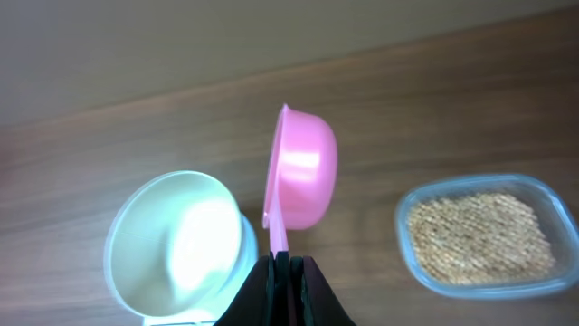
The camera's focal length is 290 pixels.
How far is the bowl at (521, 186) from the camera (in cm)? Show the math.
Real size ≈ 12.8 cm
Opposite edges: (485, 174), (489, 298)
Size in the image = √((489 − 485)² + (298 − 174)²) = 124 px
Distance = focal length × real size / size in the image = 290 × 12.8 / 124 = 29.9 cm
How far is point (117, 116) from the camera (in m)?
0.60
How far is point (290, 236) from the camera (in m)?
0.41
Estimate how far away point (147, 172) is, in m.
0.52
